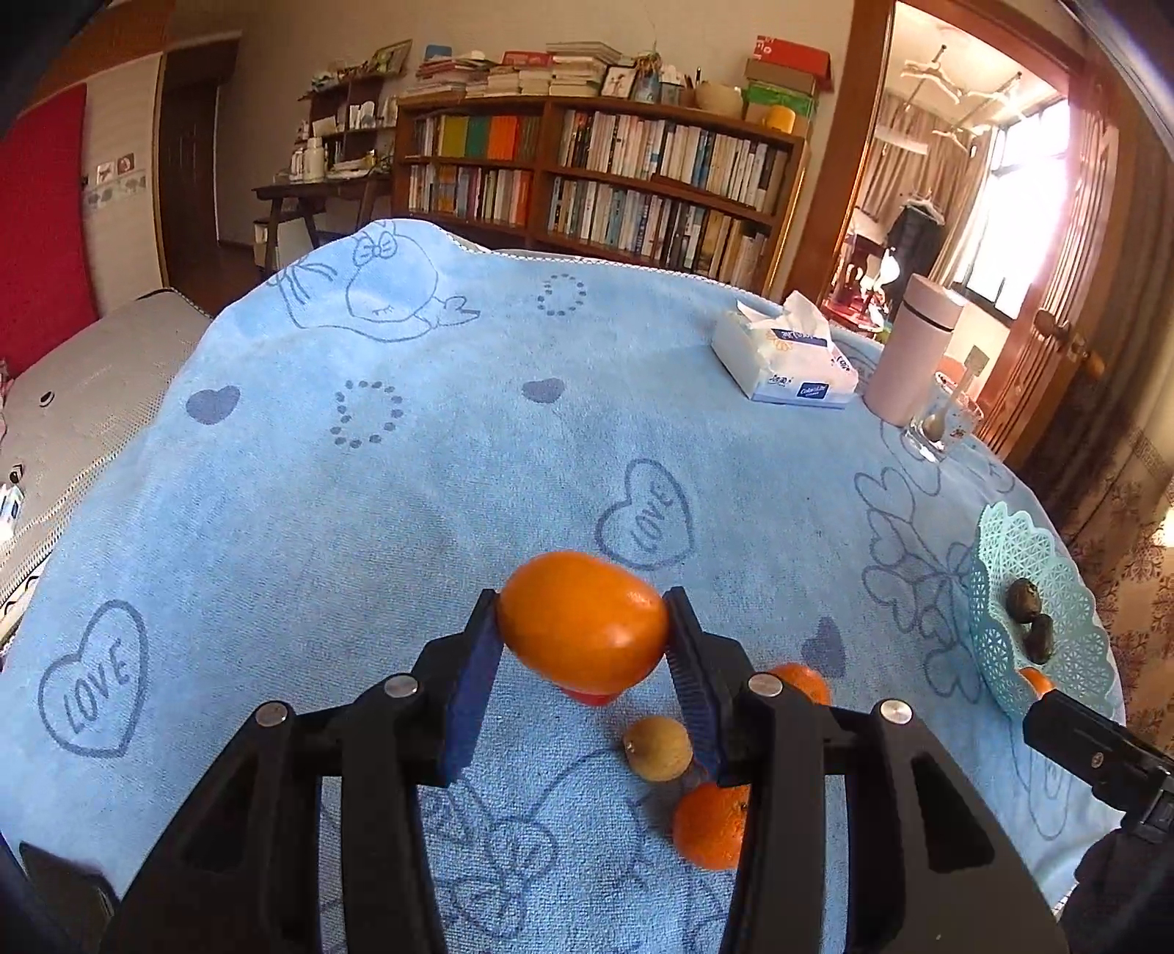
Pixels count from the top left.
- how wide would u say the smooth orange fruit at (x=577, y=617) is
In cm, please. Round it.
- 4 centimetres.
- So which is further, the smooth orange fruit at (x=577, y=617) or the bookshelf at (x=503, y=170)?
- The bookshelf.
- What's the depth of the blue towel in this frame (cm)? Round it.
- 28 centimetres.
